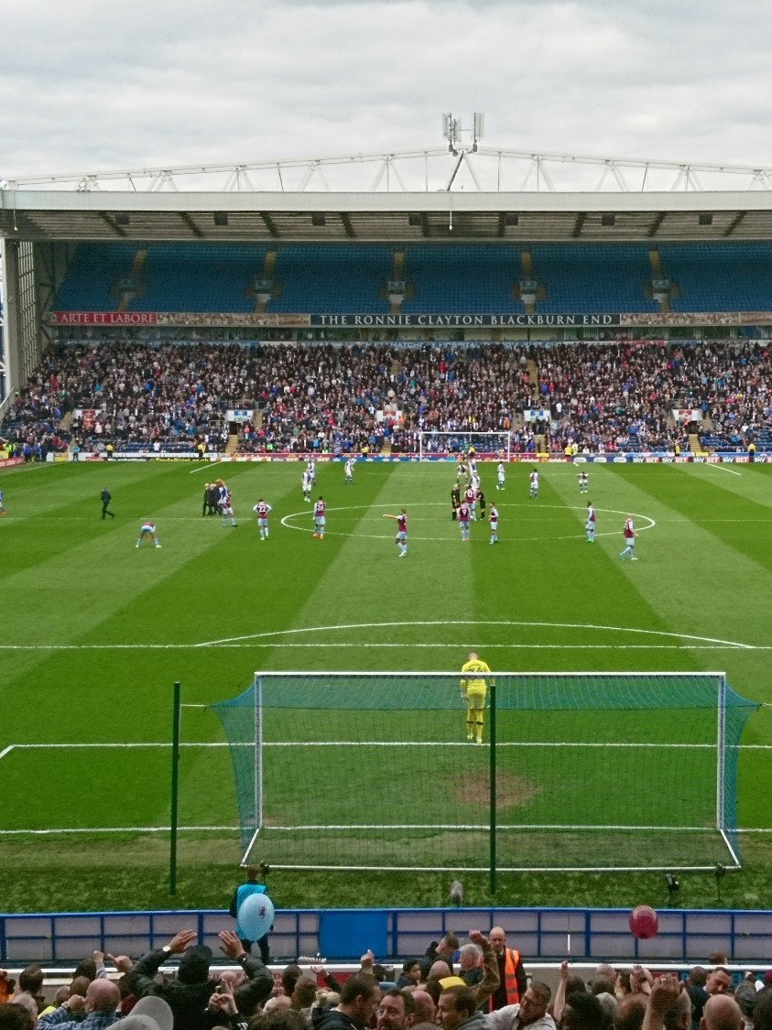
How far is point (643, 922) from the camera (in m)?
10.547
